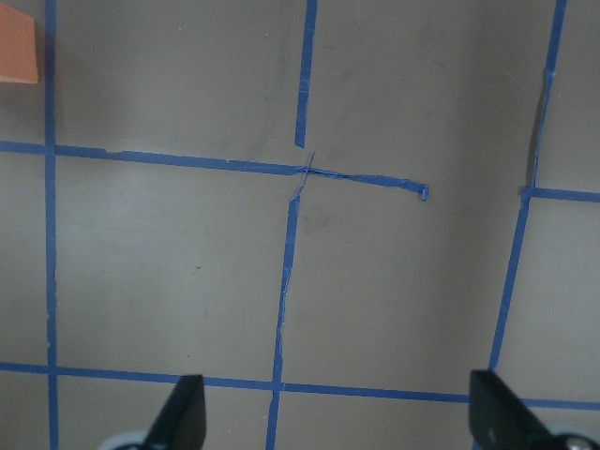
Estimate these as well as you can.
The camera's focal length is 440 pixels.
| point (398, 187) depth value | 437 millimeters |
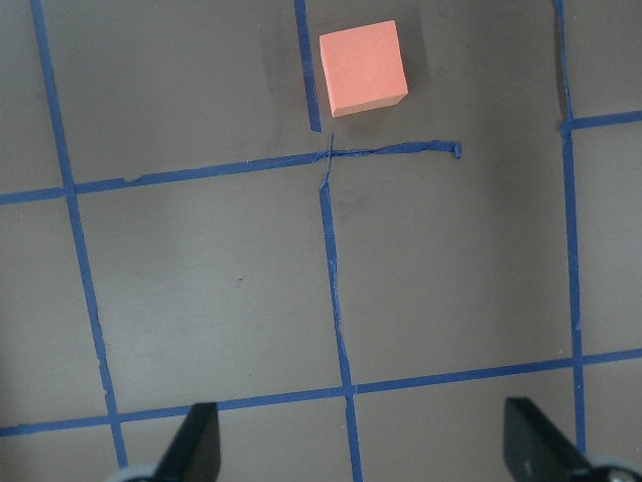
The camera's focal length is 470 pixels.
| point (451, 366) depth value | 473 millimeters |
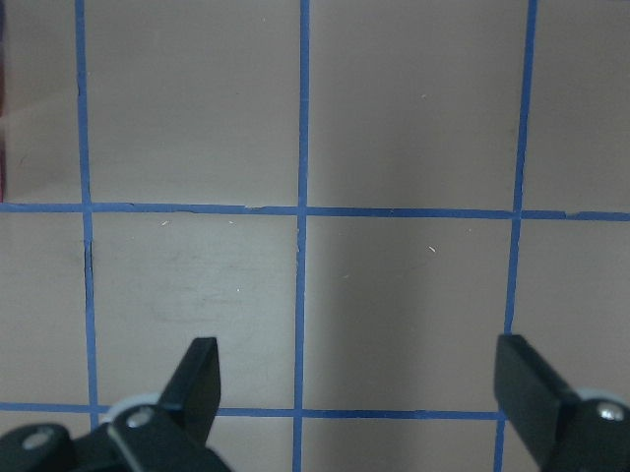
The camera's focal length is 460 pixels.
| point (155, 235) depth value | 513 millimeters |
